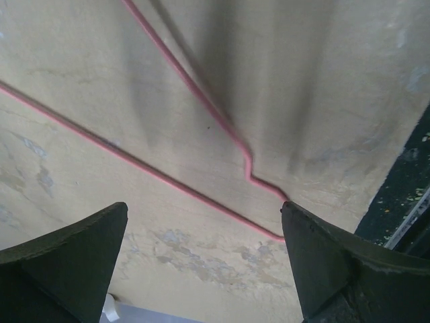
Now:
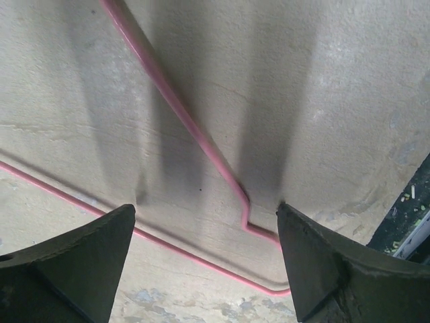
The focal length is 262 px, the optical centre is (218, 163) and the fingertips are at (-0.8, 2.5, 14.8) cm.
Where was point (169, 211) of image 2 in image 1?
[183, 151]
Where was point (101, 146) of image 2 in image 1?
[118, 88]
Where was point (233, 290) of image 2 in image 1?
[250, 233]
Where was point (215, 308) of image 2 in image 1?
[235, 251]
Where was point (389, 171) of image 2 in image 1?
[399, 100]
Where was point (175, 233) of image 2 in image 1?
[190, 174]
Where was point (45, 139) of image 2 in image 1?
[72, 83]
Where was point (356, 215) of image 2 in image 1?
[366, 153]
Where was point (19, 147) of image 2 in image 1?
[53, 92]
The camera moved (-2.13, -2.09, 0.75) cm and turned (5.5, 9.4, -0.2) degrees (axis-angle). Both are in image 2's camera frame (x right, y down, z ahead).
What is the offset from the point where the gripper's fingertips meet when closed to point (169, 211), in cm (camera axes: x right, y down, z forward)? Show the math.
Same point in image 1: (183, 151)
Lens distortion: small
Without the rotation = (183, 151) rotated by (-5.5, -9.4, 0.2) degrees = (138, 176)
Disparity in y = 176 − 211 = -35 px
Pixels from centre = 176 − 163 = 13 px
Depth = (focal length × move down − pixels from centre × move ahead) ÷ disparity = (262 × (-2.09) − 13 × 0.75) ÷ (-35) = (-547.58 − 9.75) ÷ (-35) = -557.33 ÷ (-35) = 15.9 cm
Right of the camera = (x − centre x) × depth ÷ focal length = (169 − 218) × 15.9 ÷ 262 = -3.0 cm
Down from the camera = (y − centre y) × depth ÷ focal length = (211 − 163) × 15.9 ÷ 262 = 2.9 cm
Offset = (right, down, depth) − fingertips = (-3.0, 2.9, 15.9) − (-0.8, 2.5, 14.8) = (-2.2, 0.4, 1.1) cm
Between the fingers? maybe
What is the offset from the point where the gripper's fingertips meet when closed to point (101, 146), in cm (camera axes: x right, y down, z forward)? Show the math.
Same point in image 1: (118, 88)
Lens distortion: small
Without the rotation = (118, 88) rotated by (-5.5, -9.4, 0.2) degrees = (68, 109)
Disparity in y = 109 − 146 = -37 px
Pixels from centre = 109 − 163 = -54 px
Depth = (focal length × move down − pixels from centre × move ahead) ÷ disparity = (262 × (-2.09) − (-54) × 0.75) ÷ (-37) = (-547.58 − (-40.5)) ÷ (-37) = -507.08 ÷ (-37) = 13.7 cm
Right of the camera = (x − centre x) × depth ÷ focal length = (101 − 218) × 13.7 ÷ 262 = -6.1 cm
Down from the camera = (y − centre y) × depth ÷ focal length = (146 − 163) × 13.7 ÷ 262 = -0.9 cm
Offset = (right, down, depth) − fingertips = (-6.1, -0.9, 13.7) − (-0.8, 2.5, 14.8) = (-5.3, -3.4, -1.1) cm
Between the fingers? no
